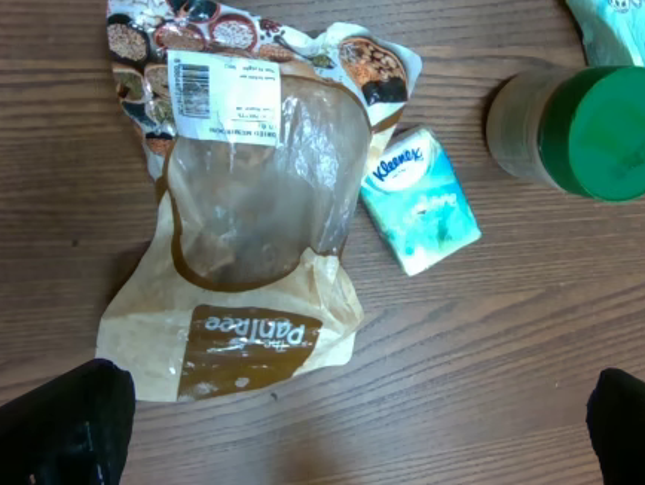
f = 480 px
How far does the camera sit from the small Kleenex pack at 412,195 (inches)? 10.8
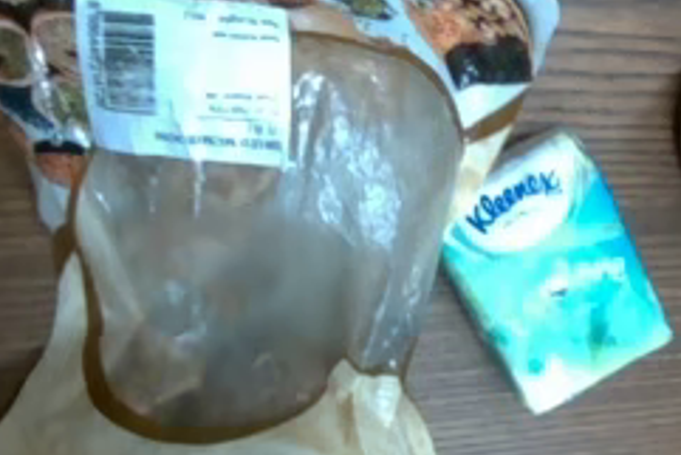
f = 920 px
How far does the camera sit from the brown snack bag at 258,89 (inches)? 8.7
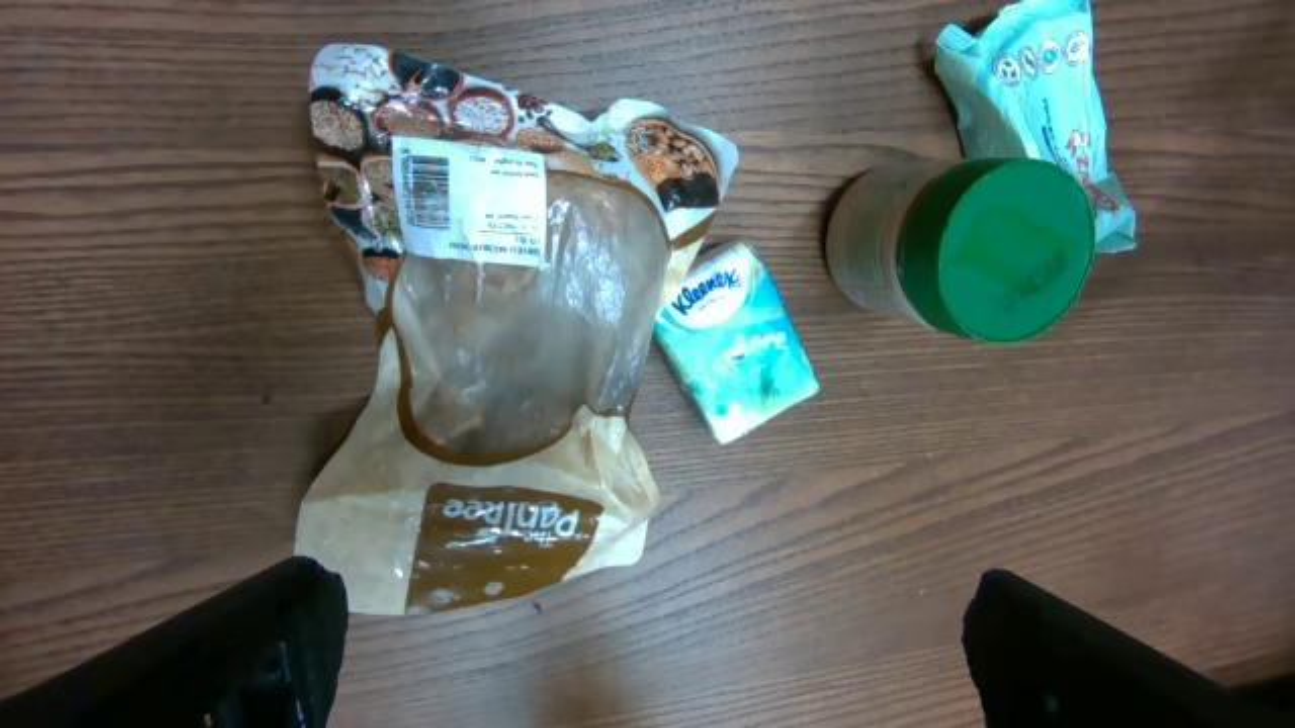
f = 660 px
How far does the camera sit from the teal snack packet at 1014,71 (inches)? 10.9
